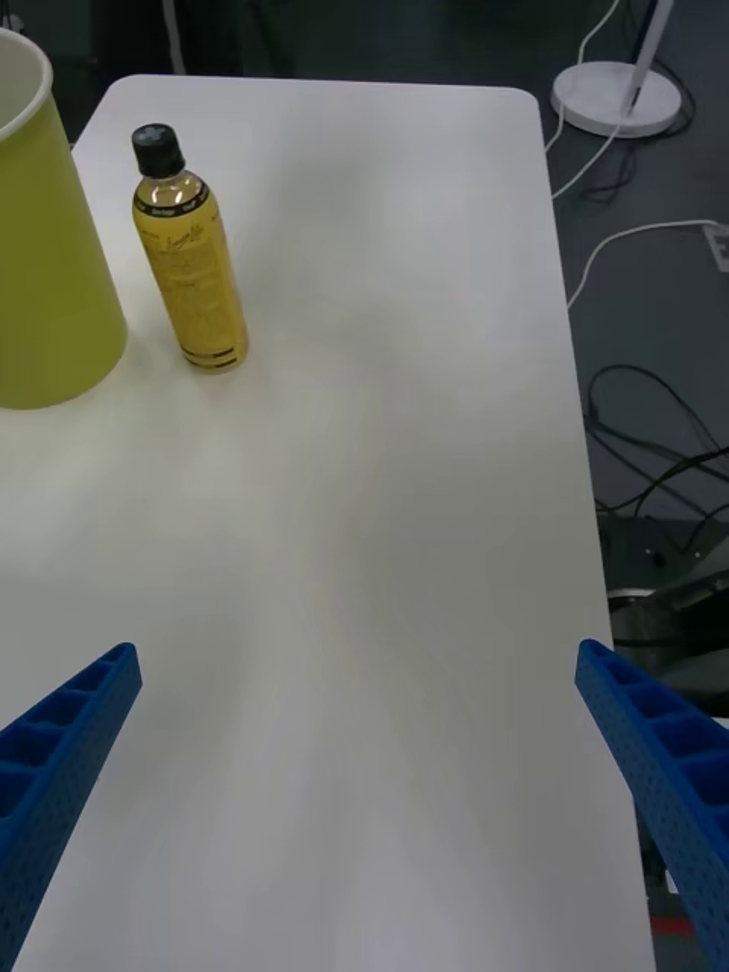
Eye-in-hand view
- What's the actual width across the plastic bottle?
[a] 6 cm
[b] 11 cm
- [a]
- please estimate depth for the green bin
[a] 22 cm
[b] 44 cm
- [b]
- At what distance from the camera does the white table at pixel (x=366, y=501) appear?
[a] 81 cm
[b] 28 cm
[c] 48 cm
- [c]
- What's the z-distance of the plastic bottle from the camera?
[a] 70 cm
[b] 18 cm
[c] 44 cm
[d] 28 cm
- [c]
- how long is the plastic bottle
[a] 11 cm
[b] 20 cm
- [b]
